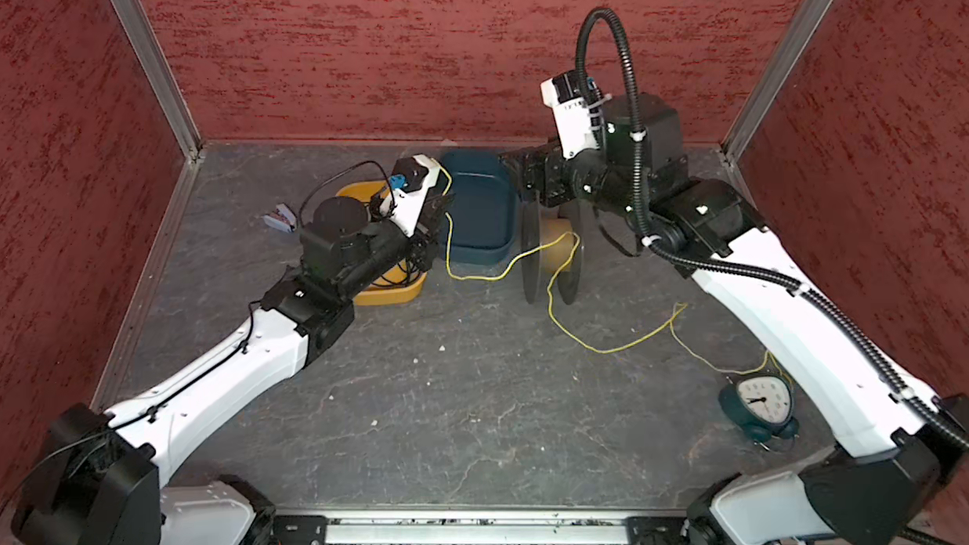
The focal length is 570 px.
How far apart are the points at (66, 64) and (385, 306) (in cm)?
62.6
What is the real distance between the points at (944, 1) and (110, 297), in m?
1.344
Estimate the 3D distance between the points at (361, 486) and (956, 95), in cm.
95.9
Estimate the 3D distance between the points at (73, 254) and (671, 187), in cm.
86.3
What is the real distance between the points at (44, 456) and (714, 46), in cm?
115.0
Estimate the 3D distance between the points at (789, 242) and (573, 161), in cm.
72.0
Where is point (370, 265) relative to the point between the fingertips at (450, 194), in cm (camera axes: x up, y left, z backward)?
-8.2, 9.3, 10.3
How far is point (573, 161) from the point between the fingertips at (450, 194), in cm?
19.1
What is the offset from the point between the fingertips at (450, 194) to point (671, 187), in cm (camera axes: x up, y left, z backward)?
0.5, -20.6, 21.8
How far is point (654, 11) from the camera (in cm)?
101.3
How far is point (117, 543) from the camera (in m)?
0.411
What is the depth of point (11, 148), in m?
0.750
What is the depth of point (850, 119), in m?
0.928
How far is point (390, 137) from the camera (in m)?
1.281
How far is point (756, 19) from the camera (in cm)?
103.2
